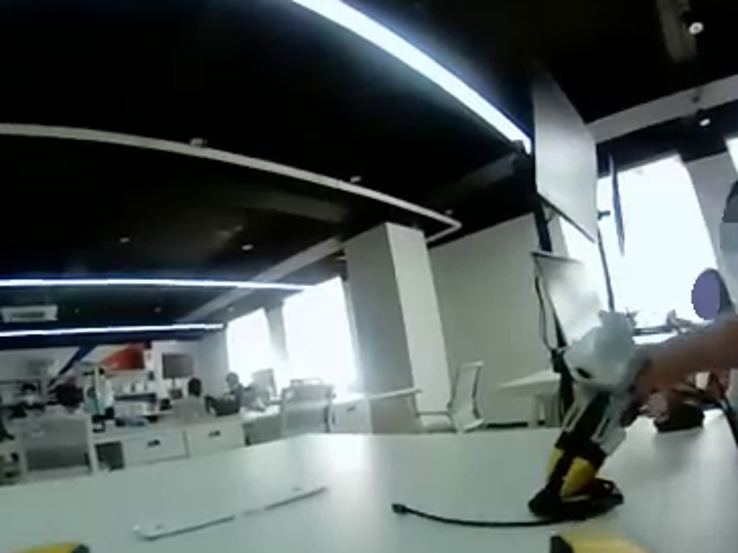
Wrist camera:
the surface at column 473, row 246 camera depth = 5.70m
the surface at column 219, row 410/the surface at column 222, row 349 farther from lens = The surface at column 222, row 349
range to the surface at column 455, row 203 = 5.07m
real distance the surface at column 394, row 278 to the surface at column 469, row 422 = 2.00m
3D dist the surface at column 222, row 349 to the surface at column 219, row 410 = 3.34m
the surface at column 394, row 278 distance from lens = 4.69m
